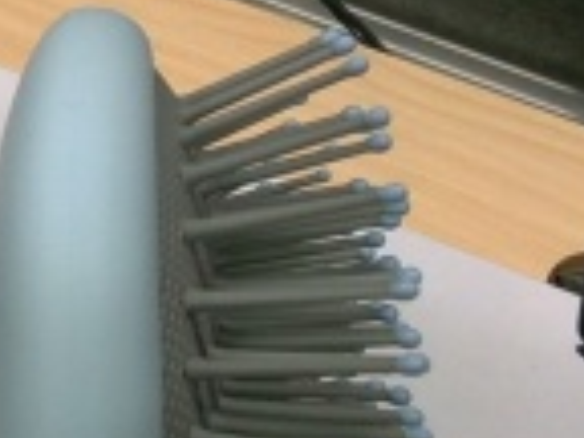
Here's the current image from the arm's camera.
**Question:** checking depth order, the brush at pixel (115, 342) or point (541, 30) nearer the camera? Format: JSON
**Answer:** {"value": "brush at pixel (115, 342)"}

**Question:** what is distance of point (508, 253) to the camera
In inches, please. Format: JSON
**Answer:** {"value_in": 14.6}

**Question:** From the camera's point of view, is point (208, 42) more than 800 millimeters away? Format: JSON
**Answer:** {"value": false}

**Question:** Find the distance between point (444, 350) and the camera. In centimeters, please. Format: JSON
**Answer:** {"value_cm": 31.9}

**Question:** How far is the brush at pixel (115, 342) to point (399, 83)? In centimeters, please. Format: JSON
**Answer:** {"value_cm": 34.7}

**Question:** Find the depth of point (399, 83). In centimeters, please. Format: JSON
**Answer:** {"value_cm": 40.7}

